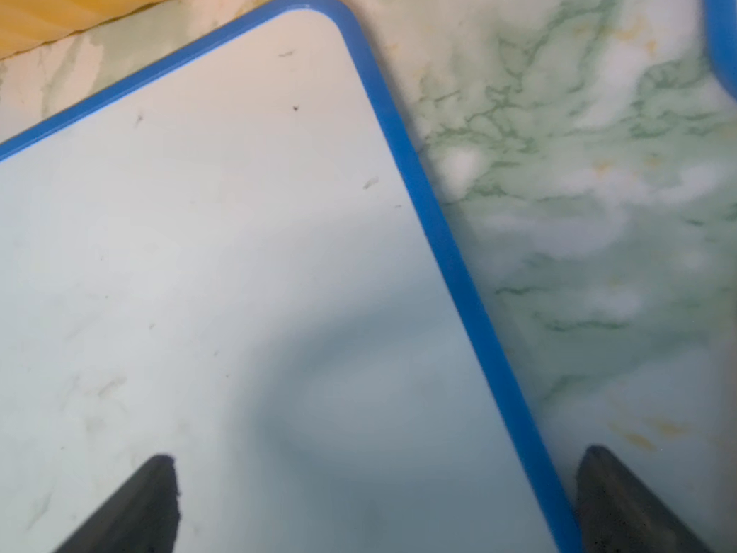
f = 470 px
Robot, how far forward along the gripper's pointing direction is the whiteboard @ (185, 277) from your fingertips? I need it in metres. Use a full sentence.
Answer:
To be level with the whiteboard @ (185, 277), the gripper must still advance 0.063 metres.
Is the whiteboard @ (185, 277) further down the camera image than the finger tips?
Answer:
No.
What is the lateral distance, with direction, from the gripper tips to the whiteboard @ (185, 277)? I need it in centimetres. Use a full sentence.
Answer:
I need to move sideways to line up with the whiteboard @ (185, 277), and the move is 5.4 centimetres to the left.
